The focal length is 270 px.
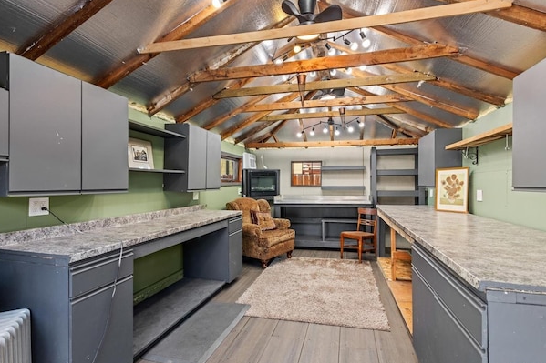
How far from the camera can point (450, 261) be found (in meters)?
1.28

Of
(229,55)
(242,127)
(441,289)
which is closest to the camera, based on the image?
(441,289)

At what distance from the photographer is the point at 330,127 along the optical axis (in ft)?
19.0

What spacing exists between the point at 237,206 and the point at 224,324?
7.77ft

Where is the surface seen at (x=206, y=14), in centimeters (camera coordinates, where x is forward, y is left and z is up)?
(232, 56, 141)

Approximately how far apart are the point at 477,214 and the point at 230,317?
9.94 feet

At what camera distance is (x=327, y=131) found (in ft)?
19.7

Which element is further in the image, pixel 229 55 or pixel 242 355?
pixel 229 55

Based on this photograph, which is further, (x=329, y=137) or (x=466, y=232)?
(x=329, y=137)

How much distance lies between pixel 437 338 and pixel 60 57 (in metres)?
3.14

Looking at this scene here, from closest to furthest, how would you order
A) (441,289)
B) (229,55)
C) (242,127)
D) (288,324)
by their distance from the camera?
1. (441,289)
2. (288,324)
3. (229,55)
4. (242,127)

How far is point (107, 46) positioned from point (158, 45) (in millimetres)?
383

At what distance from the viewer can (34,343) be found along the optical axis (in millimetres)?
1536

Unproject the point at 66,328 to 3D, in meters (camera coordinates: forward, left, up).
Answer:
(1.51, 1.13, -0.81)

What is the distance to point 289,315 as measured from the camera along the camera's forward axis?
275cm

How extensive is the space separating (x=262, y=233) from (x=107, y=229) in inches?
94.9

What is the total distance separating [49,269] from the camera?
5.01 ft

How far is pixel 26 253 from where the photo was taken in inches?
62.1

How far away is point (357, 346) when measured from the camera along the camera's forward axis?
2216 mm

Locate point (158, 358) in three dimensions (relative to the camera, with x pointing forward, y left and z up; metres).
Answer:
(2.09, 0.88, -1.36)

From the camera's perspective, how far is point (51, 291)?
1.52 metres

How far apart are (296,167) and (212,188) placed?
2.95m

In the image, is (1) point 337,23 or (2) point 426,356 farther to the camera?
(1) point 337,23
